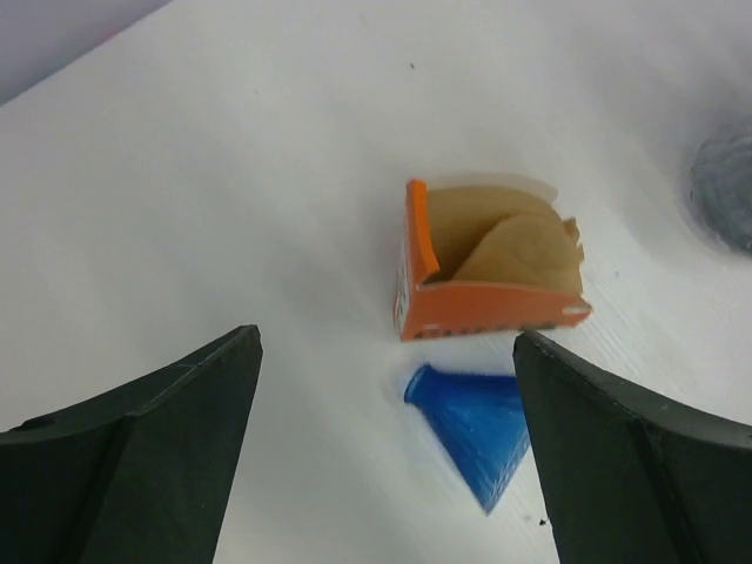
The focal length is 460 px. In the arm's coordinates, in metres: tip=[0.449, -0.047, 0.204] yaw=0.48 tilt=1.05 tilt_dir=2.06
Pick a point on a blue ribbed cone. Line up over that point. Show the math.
Blue ribbed cone: pixel (474, 414)
Where the gripper would land: (393, 355)
Gap right in the picture ~ 0.056 m
Gap up in the picture ~ -0.040 m
Picture right, in the arm's axes = (cos(yaw), sin(yaw)) = (cos(0.48), sin(0.48)) = (0.887, 0.462)
Picture up, in the arm's axes = (-sin(yaw), cos(yaw)) = (-0.462, 0.887)
Move = gap right * picture right + gap up * picture up = 0.056 * (0.887, 0.462) + (-0.040) * (-0.462, 0.887) = (0.068, -0.010) m
New position = tip + move = (0.449, -0.047) + (0.068, -0.010) = (0.517, -0.057) m
Length of the move = sqrt(0.068**2 + (-0.010)**2) = 0.069 m
Lined up already (within 0.02 m)? 0.069 >= 0.02, so no
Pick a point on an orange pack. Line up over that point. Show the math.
Orange pack: pixel (435, 308)
Where the gripper would land: (393, 355)
Gap right in the picture ~ 0.025 m
Gap up in the picture ~ 0.023 m
Picture right, in the arm's axes = (cos(yaw), sin(yaw)) = (cos(0.48), sin(0.48)) = (0.887, 0.462)
Picture up, in the arm's axes = (-sin(yaw), cos(yaw)) = (-0.462, 0.887)
Move = gap right * picture right + gap up * picture up = 0.025 * (0.887, 0.462) + 0.023 * (-0.462, 0.887) = (0.012, 0.032) m
New position = tip + move = (0.449, -0.047) + (0.012, 0.032) = (0.461, -0.015) m
Length of the move = sqrt(0.012**2 + 0.032**2) = 0.034 m
Lined up already (within 0.02 m)? 0.034 >= 0.02, so no
